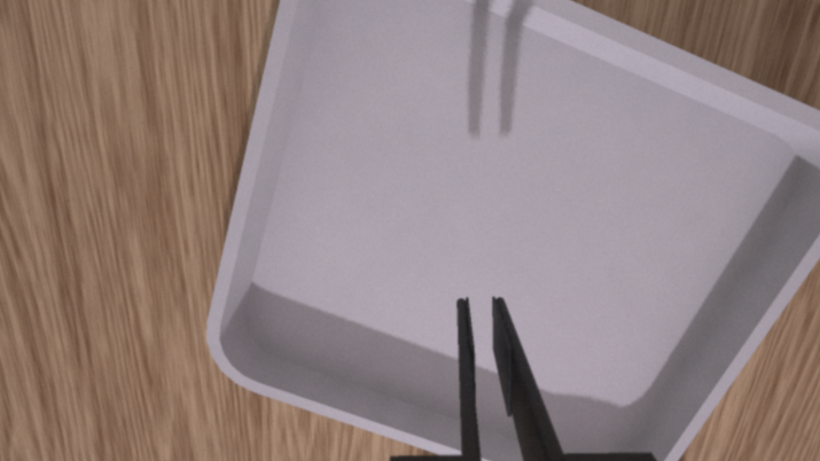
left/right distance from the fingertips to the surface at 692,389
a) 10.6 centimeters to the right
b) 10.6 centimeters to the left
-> a)
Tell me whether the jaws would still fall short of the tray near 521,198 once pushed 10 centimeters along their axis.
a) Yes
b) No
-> b)
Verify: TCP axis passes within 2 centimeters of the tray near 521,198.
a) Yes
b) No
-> b)
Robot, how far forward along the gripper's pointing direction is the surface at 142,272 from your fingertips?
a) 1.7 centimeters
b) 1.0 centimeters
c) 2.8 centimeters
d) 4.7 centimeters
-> d)
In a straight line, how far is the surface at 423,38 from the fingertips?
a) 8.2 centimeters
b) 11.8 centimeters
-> b)
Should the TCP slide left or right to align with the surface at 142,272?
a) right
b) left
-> b)
